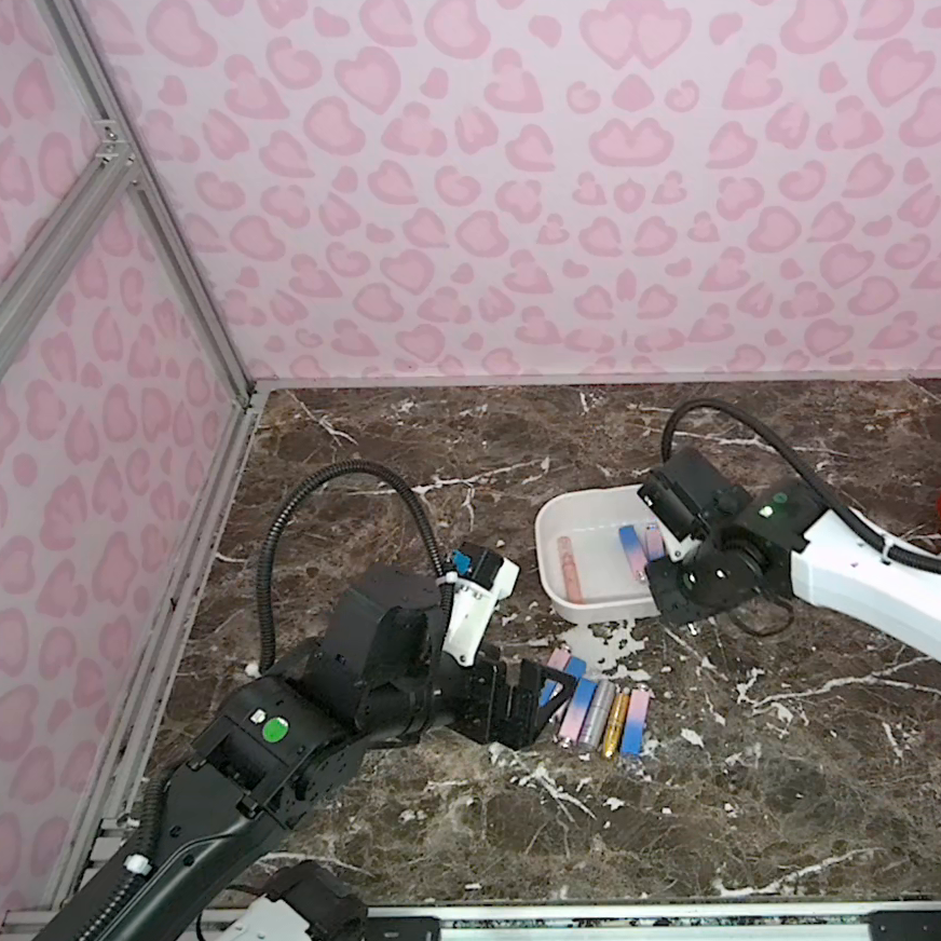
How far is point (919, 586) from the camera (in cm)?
52.8
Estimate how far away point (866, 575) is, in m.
0.55
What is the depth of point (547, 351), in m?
1.24
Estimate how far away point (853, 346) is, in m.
1.24
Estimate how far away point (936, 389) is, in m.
1.23
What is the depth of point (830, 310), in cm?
118.7
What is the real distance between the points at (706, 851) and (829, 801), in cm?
14.2
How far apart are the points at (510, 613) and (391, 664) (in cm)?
44.8
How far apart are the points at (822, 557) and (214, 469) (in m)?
0.96
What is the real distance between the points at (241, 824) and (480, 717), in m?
0.20
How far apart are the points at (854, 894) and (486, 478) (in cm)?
65.4
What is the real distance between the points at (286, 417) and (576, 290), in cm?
47.1
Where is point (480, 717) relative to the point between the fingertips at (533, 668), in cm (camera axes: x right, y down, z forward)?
-3.4, 1.0, -10.1
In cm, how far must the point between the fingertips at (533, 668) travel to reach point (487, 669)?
11.0
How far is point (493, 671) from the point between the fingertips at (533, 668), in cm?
11.3
